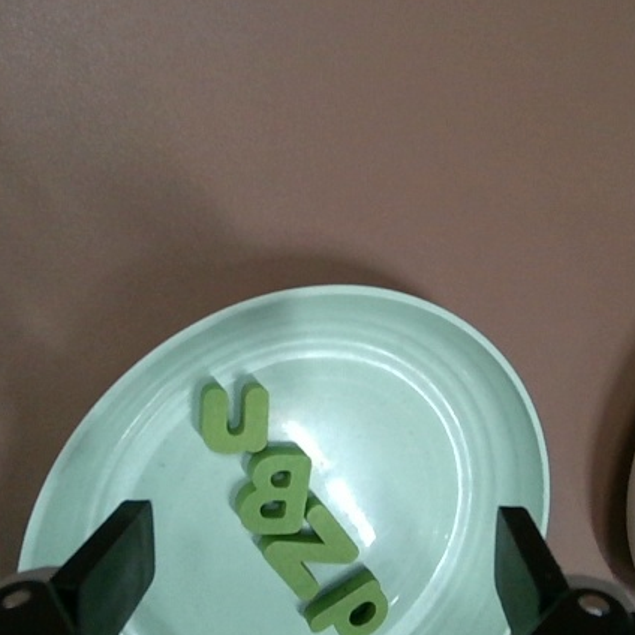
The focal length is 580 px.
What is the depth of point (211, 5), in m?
0.192
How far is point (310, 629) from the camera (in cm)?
22.9
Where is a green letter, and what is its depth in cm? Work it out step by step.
Position in the image: (249, 438)
Edge pixels: (199, 418), (267, 418)
Apparent span = 267 - 199 = 68 px
Actual span ~ 2.3 cm
Depth = focal length * actual span / apparent span = 580 * 2.3 / 68 = 19.6 cm
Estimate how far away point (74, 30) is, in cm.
17.7
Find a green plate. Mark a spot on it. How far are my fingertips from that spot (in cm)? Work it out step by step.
Where the fingertips would meet: pixel (326, 532), depth ~ 16.4 cm
Green plate: pixel (412, 418), depth ~ 23.9 cm
Ahead = object depth - fingertip depth = 23.9 - 16.4 = 7.5 cm
Right of the fingertips ~ 3.1 cm
Down from the fingertips ~ -1.9 cm
Total distance = sqrt(ahead**2 + right**2 + down**2) = sqrt(7.5**2 + 3.1**2 + (-1.9)**2) = 8.3 cm
